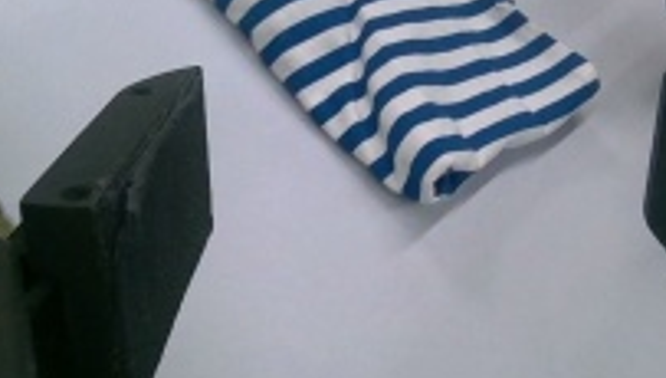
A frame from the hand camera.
Prompt: which is nearer, point <11, 129> or point <644, 284>
A. point <644, 284>
B. point <11, 129>
Response: B.

Prompt: what depth is point <664, 18> at
A. 45.3 cm
B. 73.4 cm
C. 118.9 cm
D. 27.9 cm
Response: A.

Prompt: Where along the depth axis is point <434, 221>, counting from the camera?
A. 32.0 cm
B. 67.2 cm
Response: A.

